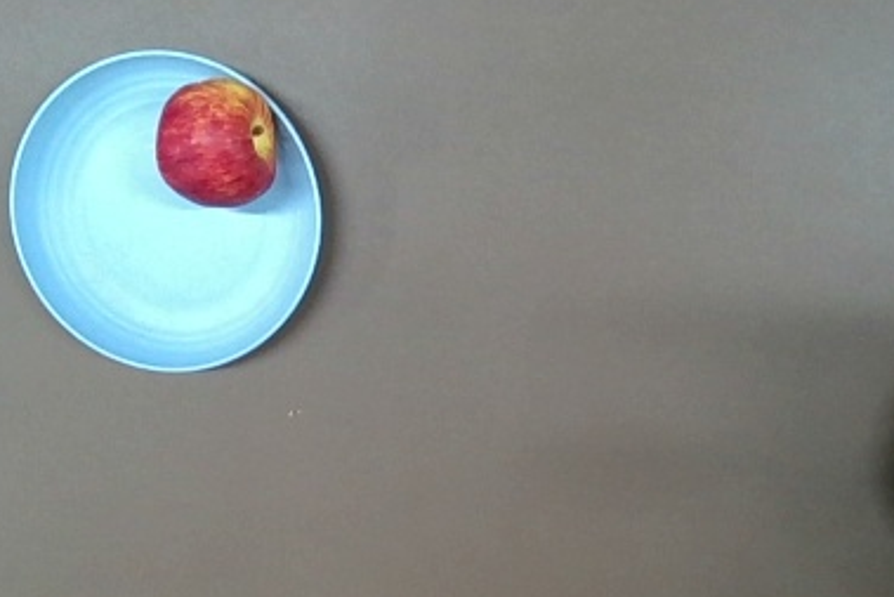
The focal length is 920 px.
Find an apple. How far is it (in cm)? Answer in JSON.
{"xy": [213, 147], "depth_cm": 51.3}
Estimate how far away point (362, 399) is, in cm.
62.1
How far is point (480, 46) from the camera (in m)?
0.570
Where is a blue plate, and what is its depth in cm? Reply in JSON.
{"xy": [171, 284], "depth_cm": 60.3}
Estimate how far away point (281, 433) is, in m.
0.628
